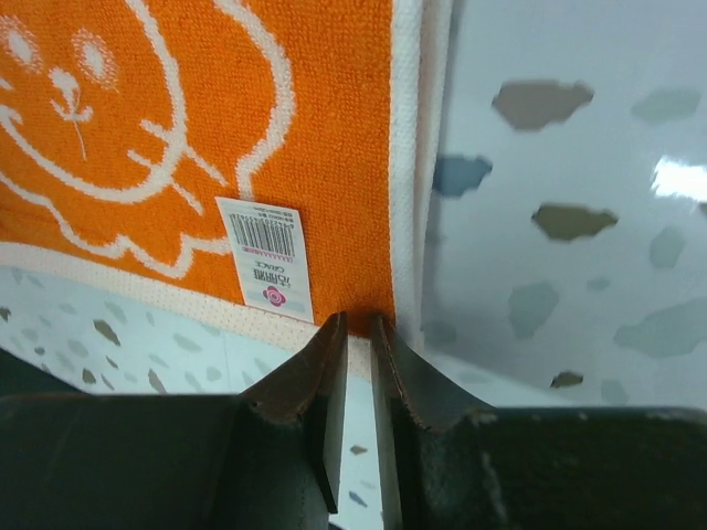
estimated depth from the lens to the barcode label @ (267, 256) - 6.0 inches
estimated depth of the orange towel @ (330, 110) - 4.5 inches
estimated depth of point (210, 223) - 6.1 inches
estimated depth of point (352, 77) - 4.3 inches
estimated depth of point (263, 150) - 5.1 inches
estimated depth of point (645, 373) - 4.8 inches
